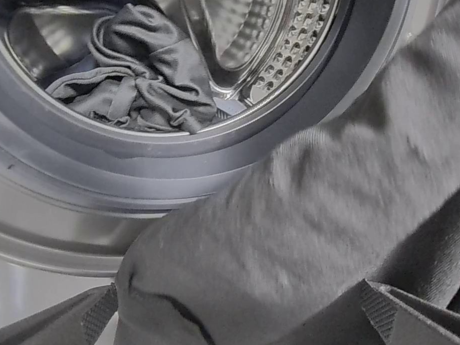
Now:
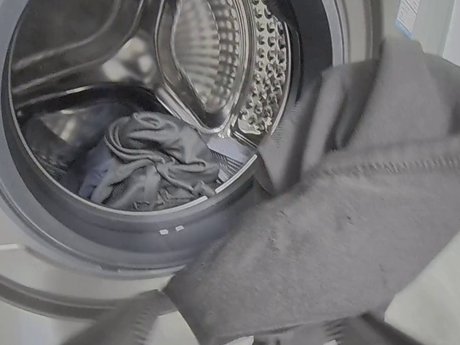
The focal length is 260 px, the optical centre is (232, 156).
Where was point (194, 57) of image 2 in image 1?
[223, 0]
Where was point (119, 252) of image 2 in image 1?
[28, 144]
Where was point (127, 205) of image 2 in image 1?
[81, 112]
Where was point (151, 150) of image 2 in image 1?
[136, 59]
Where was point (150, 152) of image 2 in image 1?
[134, 61]
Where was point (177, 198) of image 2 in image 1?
[149, 126]
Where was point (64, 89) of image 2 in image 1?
out of view
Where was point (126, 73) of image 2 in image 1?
out of view
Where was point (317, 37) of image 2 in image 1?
out of view
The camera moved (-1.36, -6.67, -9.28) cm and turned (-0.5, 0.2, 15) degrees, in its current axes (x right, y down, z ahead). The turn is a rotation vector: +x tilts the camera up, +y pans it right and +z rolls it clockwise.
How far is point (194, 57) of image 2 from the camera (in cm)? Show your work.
Match in image 1: (223, 0)
Lens distortion: too large to triangulate
Depth by eye ≈ 47.7 cm
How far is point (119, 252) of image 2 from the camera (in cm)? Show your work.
Match in image 1: (28, 144)
Lens distortion: too large to triangulate
Depth by eye ≈ 22.1 cm
